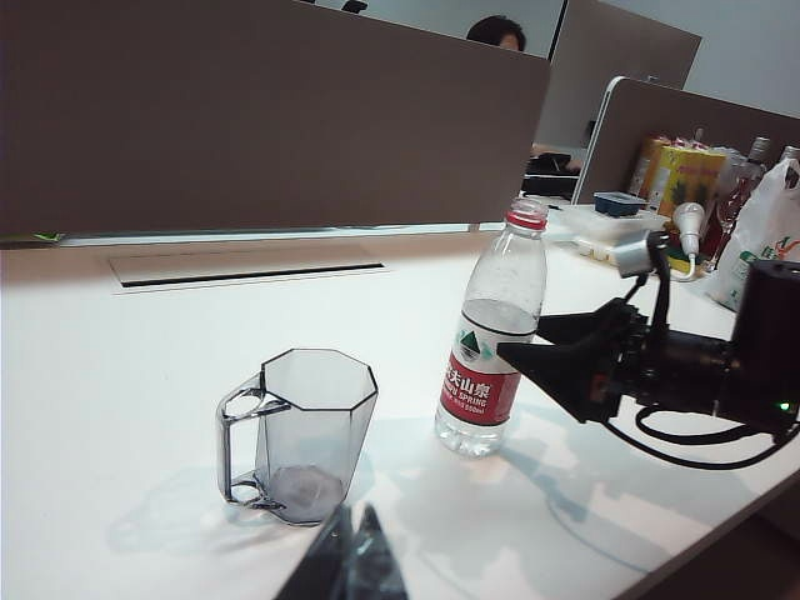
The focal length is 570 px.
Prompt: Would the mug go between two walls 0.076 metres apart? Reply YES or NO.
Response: NO

